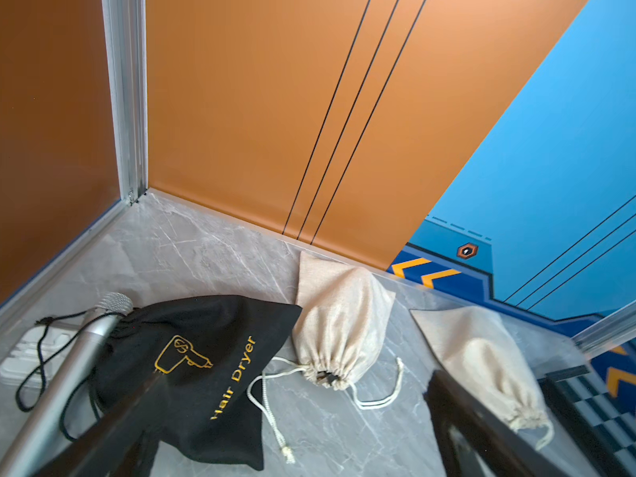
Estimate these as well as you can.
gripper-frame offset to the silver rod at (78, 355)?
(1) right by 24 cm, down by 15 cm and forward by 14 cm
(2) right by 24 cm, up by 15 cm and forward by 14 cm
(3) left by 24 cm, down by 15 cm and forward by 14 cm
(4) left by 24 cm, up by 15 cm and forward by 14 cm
(3) left by 24 cm, down by 15 cm and forward by 14 cm
